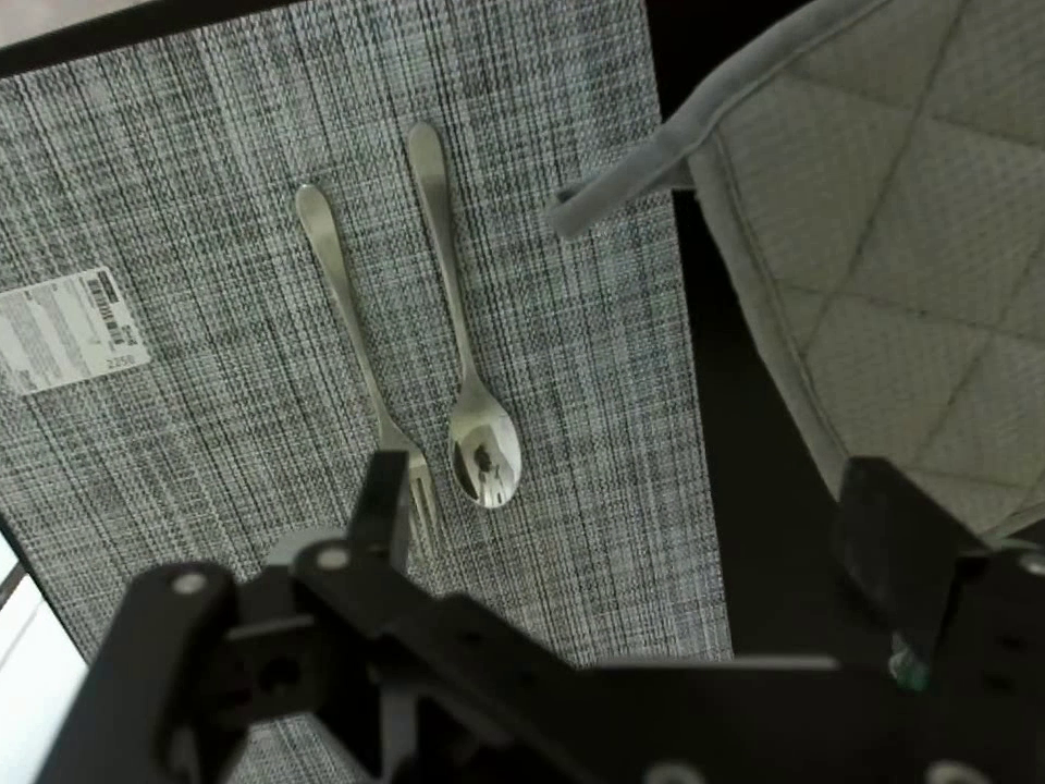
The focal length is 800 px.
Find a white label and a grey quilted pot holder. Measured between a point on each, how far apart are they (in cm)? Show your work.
White label: pixel (62, 335), depth ≈ 33.7 cm
Grey quilted pot holder: pixel (913, 145), depth ≈ 21.3 cm
Difference across the image ≈ 29.2 cm
Depth difference = 33.7 − 21.3 = 12.4 cm
Total distance = √(difference across the image² + depth difference²) = √(29.2² + 12.4²) = 31.7 cm
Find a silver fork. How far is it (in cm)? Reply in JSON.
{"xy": [314, 208], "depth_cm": 31.8}
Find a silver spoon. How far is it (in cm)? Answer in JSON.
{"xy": [483, 426], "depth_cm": 36.2}
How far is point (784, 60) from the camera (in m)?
0.202
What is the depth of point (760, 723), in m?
0.086
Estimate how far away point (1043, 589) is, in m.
0.108
